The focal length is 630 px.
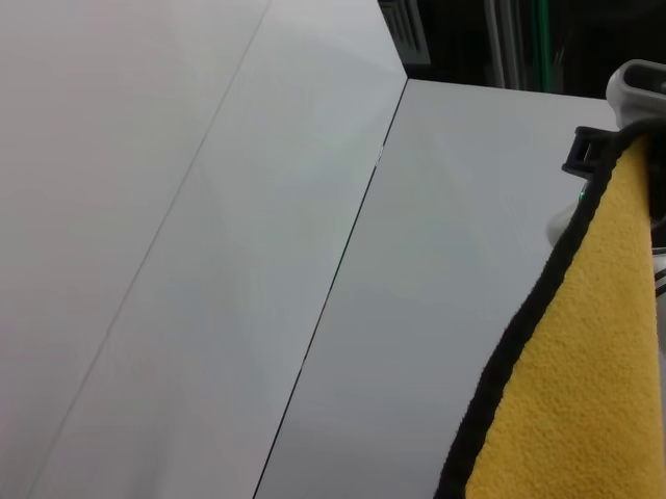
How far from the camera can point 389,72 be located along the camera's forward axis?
1.13m

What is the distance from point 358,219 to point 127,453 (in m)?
0.55

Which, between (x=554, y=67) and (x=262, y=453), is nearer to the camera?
(x=262, y=453)

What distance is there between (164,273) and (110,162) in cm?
13.5

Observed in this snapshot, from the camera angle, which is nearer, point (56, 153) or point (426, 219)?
point (56, 153)

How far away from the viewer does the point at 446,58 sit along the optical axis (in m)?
3.42

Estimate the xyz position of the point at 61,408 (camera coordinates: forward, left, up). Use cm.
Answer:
(56.6, 23.4, -13.8)

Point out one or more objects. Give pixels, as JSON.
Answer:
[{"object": "towel", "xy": [584, 395]}]

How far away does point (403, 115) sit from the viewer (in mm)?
1150

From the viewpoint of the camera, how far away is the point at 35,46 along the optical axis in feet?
1.69

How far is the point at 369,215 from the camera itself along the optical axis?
3.466ft

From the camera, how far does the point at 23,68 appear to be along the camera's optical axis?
0.51 meters

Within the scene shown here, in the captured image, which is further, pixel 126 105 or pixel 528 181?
pixel 528 181

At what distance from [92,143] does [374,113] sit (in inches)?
23.95

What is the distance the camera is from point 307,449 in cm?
88.2

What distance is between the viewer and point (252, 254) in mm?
810

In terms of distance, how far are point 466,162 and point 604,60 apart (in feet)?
8.51

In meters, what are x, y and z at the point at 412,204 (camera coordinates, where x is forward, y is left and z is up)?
(1.050, -0.143, 0.081)
